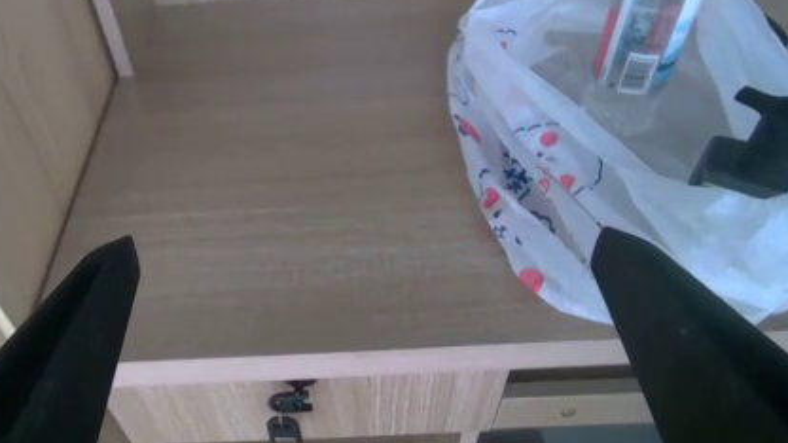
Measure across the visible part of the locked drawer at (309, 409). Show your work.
Physical size ≈ 27.9 cm
Opposite edges: (116, 418), (499, 401)
Size in pixels = sqrt((499 - 116)^2 + (418 - 401)^2) = 383 px
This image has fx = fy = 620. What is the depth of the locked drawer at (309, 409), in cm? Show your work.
Distance = focal length * physical size / size in pixels = 620 * 27.9 / 383 = 45.2 cm
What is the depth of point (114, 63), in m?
0.552
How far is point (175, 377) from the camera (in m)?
0.387
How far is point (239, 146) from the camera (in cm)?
49.6
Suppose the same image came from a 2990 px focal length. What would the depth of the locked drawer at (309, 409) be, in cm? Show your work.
Distance = focal length * physical size / size in pixels = 2990 * 27.9 / 383 = 217.8 cm
